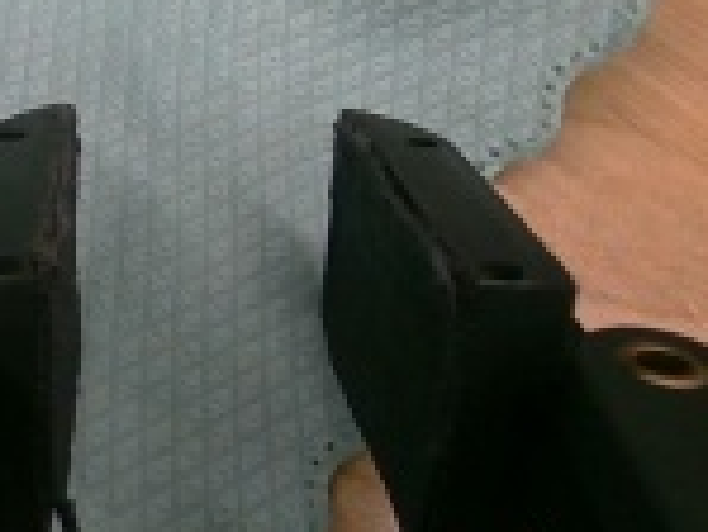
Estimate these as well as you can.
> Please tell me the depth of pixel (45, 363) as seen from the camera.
2.7 inches
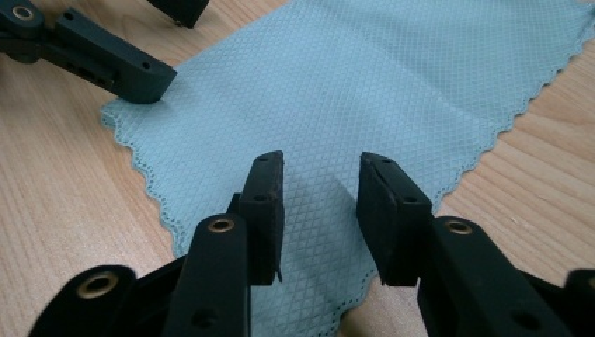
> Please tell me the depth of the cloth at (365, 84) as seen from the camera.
5.7 inches
